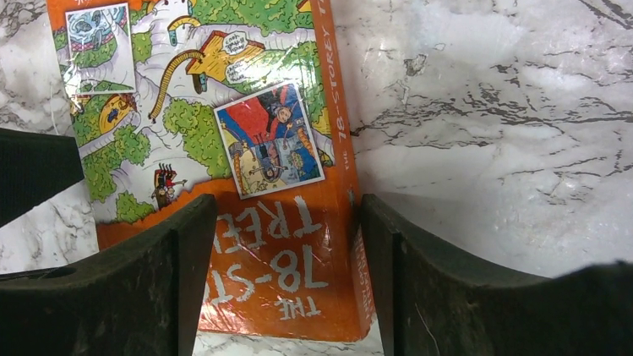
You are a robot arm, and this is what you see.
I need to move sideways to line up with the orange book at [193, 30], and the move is 4cm left.
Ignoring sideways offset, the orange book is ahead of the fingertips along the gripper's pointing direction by 5cm.
